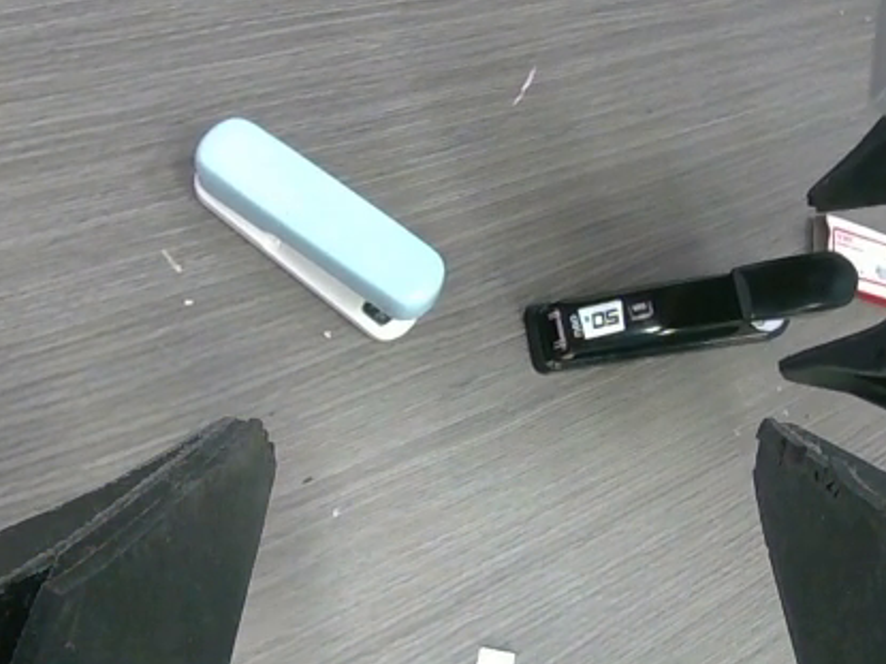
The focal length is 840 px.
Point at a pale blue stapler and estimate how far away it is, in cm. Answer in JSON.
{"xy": [327, 238], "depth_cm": 30.6}
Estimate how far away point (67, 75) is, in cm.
32.6
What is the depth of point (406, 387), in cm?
35.8
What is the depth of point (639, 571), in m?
0.387
